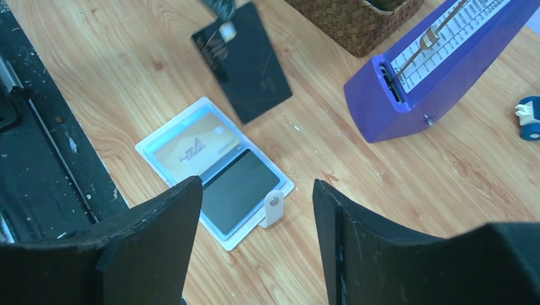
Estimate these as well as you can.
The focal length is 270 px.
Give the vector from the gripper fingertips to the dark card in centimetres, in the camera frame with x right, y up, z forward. [-1.4, 8.9, 6.1]
